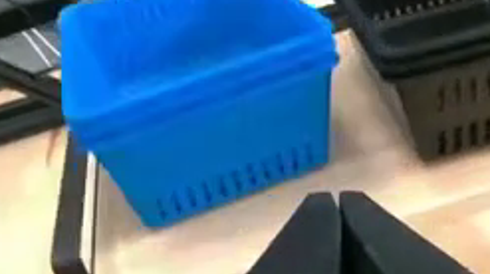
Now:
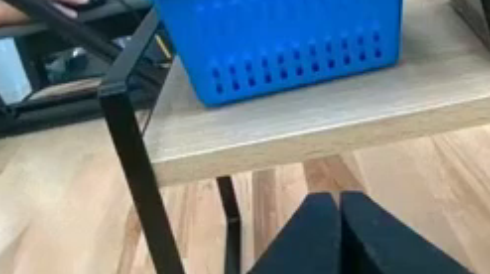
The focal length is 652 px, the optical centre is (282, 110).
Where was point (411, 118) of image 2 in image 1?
hidden
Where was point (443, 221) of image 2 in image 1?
hidden
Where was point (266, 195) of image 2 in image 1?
hidden
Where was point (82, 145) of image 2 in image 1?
out of view
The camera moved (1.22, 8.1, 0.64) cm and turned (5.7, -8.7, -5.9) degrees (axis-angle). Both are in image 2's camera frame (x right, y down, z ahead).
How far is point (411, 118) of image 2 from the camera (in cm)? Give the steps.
Match in image 1: hidden, so can't triangulate
Depth by eye: about 24.6 cm
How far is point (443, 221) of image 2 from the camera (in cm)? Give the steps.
Match in image 1: hidden, so can't triangulate
Depth by eye: about 44.0 cm
